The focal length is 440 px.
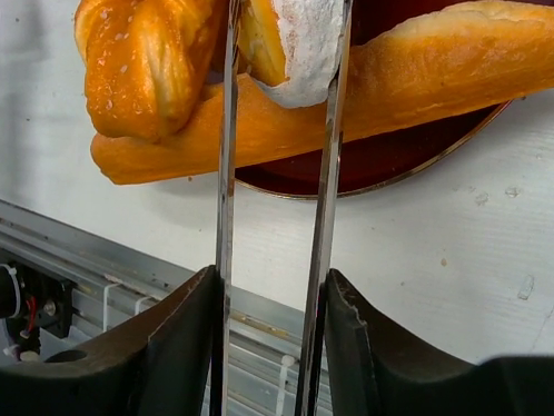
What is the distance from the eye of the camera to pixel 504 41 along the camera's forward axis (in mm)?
166

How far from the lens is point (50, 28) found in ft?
1.518

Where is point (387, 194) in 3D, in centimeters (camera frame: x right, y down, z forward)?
(6.8, -0.8, 26.7)

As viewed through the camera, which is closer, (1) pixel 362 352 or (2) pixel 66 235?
(1) pixel 362 352

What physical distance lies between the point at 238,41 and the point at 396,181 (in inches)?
4.93

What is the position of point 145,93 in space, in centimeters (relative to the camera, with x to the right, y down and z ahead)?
(-6.3, -5.5, 21.4)

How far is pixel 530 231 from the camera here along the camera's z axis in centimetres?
22.4

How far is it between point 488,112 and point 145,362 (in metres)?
0.197

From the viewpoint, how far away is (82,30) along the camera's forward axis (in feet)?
0.790

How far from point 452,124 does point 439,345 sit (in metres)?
0.130

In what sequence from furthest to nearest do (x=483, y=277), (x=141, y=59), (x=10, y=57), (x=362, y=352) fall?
(x=10, y=57) > (x=483, y=277) > (x=141, y=59) > (x=362, y=352)

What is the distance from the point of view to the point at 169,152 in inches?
9.89

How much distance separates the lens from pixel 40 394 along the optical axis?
0.041m

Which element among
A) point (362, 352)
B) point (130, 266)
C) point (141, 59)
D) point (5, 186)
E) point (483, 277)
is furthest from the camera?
point (5, 186)

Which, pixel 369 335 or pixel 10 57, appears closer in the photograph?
pixel 369 335

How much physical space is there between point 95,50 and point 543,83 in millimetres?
211

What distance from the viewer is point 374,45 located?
0.196m

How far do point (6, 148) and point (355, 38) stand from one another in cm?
46.1

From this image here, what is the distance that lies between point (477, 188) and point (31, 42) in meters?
0.480

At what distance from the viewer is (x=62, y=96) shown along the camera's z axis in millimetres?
458

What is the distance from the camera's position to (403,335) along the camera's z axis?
0.086m

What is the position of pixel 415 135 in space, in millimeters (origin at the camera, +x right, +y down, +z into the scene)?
(77, -40, 240)

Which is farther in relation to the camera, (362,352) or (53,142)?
(53,142)
